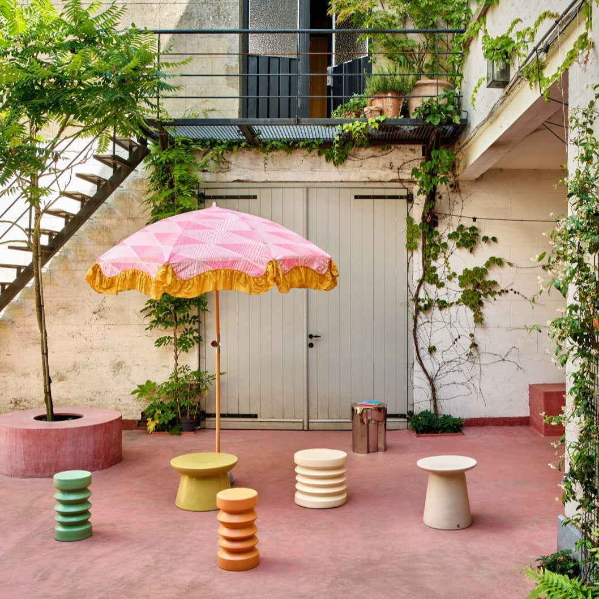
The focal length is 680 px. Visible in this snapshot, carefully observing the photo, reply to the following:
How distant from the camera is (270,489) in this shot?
5.93m

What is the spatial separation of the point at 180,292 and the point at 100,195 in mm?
3306

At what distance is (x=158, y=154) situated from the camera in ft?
27.2

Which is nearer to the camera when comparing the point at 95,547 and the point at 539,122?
the point at 95,547

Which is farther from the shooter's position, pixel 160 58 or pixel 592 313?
pixel 160 58

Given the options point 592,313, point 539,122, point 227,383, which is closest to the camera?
point 592,313

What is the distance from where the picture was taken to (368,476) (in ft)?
20.9

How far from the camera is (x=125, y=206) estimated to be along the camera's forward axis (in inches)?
335

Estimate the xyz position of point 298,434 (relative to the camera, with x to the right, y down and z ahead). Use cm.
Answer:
(-2, 161, 816)

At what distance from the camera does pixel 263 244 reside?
17.1ft

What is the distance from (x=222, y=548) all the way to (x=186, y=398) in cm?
408

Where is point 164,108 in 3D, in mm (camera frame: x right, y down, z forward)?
(-1703, -2403, 8617)

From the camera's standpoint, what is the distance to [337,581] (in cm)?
405

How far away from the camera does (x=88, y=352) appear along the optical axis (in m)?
8.49

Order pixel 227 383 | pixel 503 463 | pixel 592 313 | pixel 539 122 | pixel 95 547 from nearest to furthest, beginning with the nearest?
pixel 592 313, pixel 95 547, pixel 539 122, pixel 503 463, pixel 227 383

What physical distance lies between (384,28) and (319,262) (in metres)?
4.39

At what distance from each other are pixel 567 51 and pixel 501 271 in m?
4.41

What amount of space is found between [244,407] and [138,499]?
2.87 meters

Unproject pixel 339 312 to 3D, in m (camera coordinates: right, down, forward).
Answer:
(0.50, 0.16, 8.42)

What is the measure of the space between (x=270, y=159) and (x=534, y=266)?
3497 millimetres

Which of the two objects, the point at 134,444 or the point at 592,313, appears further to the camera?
the point at 134,444

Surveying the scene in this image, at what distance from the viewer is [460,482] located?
4.93 meters

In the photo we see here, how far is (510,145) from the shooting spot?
21.3ft
